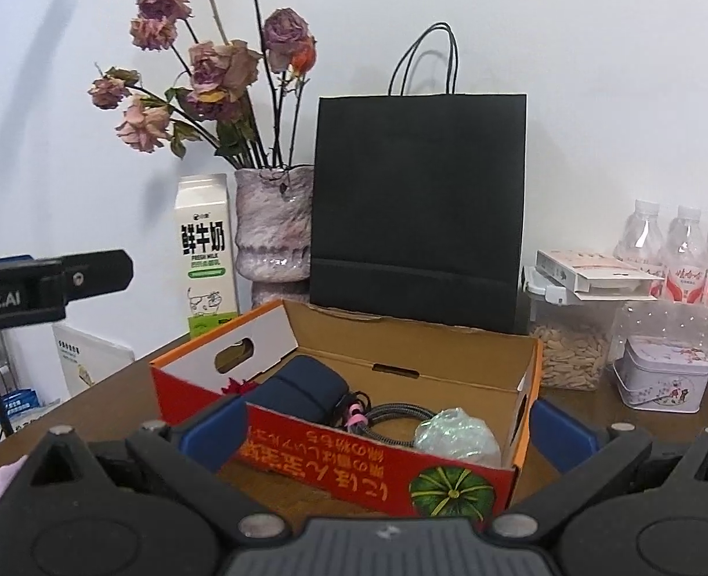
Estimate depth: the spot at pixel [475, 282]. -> 0.455m
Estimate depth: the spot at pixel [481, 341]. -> 0.449m
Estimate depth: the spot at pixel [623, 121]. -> 0.439m
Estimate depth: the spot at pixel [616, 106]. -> 0.437m
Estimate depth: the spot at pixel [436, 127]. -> 0.437m
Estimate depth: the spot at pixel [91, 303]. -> 0.945m
